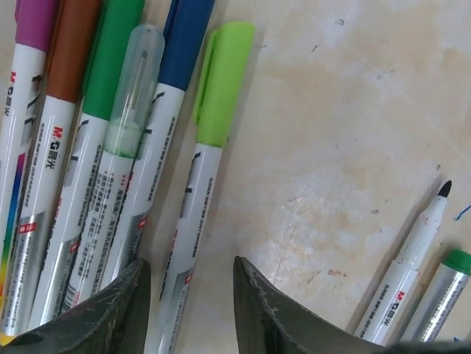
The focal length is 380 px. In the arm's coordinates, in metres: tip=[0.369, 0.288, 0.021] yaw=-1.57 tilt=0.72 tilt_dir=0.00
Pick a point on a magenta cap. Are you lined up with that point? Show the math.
Magenta cap: pixel (40, 32)
Going straight down, the gripper lands at: (192, 265)
Gap right in the picture ~ -0.051 m
Gap up in the picture ~ 0.083 m
Picture right, in the arm's axes = (cos(yaw), sin(yaw)) = (cos(-1.57), sin(-1.57)) = (0.001, -1.000)
Picture up, in the arm's axes = (-sin(yaw), cos(yaw)) = (1.000, 0.001)
Move = gap right * picture right + gap up * picture up = -0.051 * (0.001, -1.000) + 0.083 * (1.000, 0.001) = (0.083, 0.051) m
Goal = tip + move = (0.369, 0.288) + (0.083, 0.051) = (0.452, 0.339) m
Distance to move = sqrt(0.083**2 + 0.051**2) = 0.097 m
Lined up (within 0.02 m)? 0.097 >= 0.02, so no
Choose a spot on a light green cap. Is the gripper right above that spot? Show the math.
Light green cap: pixel (231, 39)
Going straight down, the gripper lands at: (192, 265)
Gap right in the picture ~ 0.013 m
Gap up in the picture ~ 0.081 m
Picture right, in the arm's axes = (cos(yaw), sin(yaw)) = (cos(-1.57), sin(-1.57)) = (0.001, -1.000)
Picture up, in the arm's axes = (-sin(yaw), cos(yaw)) = (1.000, 0.001)
Move = gap right * picture right + gap up * picture up = 0.013 * (0.001, -1.000) + 0.081 * (1.000, 0.001) = (0.081, -0.013) m
Goal = tip + move = (0.369, 0.288) + (0.081, -0.013) = (0.450, 0.275) m
Distance to move = sqrt(0.081**2 + (-0.013)**2) = 0.082 m
Lined up (within 0.02 m)? 0.082 >= 0.02, so no
